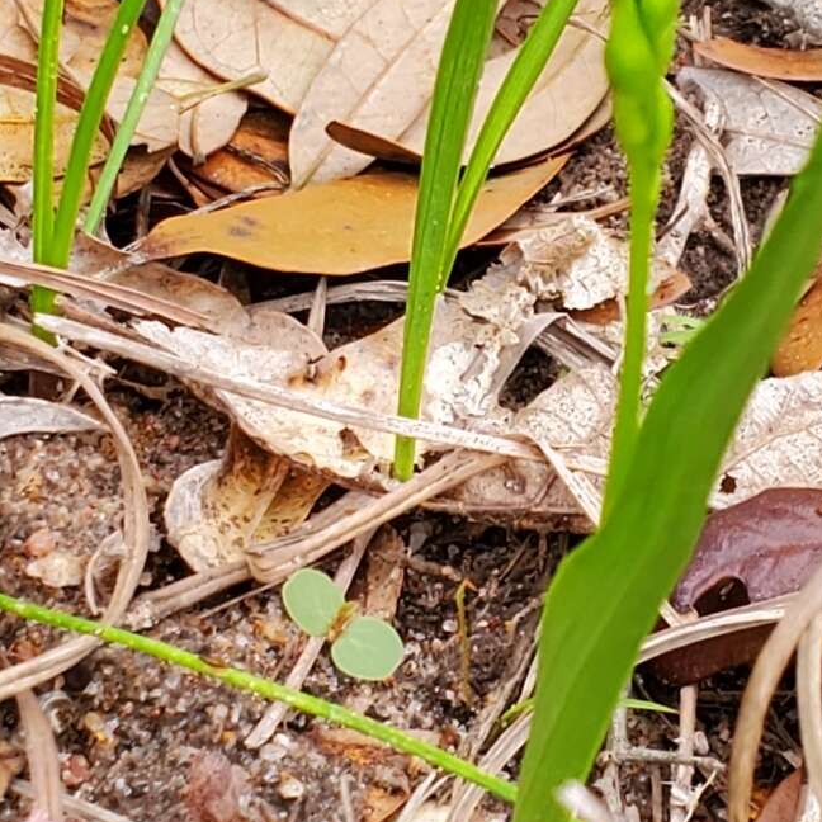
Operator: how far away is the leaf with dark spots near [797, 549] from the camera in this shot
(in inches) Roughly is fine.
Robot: ~12 in.
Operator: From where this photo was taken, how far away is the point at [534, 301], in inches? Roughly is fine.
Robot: ~14 in.
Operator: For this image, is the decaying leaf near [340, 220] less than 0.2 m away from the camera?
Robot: No.
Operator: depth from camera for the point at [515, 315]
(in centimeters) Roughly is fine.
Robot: ~34 cm.
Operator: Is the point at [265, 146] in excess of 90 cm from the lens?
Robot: No.
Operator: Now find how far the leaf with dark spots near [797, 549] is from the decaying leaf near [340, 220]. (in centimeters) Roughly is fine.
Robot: ~8 cm.
